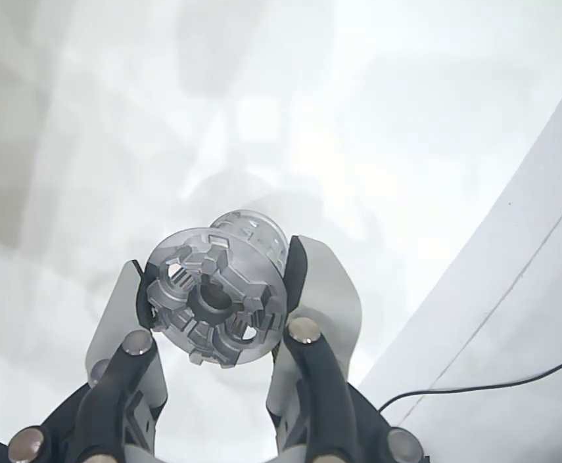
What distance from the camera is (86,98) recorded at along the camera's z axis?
0.510 ft

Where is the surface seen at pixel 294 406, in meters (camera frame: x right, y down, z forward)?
(0.003, 0.047, 0.081)

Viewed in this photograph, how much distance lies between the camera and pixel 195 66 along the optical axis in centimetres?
14.9

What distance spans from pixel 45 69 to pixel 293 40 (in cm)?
12.9

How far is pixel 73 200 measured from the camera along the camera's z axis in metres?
0.174

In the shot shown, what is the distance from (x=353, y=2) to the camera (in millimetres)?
139

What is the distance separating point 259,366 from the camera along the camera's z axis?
0.202 metres

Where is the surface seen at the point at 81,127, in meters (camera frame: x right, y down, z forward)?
(-0.109, -0.056, 0.160)

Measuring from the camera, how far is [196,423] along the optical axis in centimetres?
22.1

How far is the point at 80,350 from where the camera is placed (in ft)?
0.688

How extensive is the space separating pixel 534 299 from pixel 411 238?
31.48 inches

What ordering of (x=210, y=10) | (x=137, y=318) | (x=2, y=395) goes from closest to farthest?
(x=137, y=318) < (x=210, y=10) < (x=2, y=395)

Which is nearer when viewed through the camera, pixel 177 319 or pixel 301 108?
pixel 177 319

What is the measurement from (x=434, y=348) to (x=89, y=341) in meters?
0.818

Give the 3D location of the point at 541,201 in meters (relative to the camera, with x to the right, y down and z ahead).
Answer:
(0.537, -0.058, 0.716)

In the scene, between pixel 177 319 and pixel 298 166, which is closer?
pixel 177 319

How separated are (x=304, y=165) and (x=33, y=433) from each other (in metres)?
0.143

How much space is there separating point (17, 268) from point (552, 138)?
0.891 meters

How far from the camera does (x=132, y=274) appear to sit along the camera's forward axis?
0.344 feet

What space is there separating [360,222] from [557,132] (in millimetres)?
739

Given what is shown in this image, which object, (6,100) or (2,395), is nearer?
(6,100)

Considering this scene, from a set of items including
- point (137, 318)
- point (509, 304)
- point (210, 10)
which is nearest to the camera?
point (137, 318)

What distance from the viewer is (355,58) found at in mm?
146
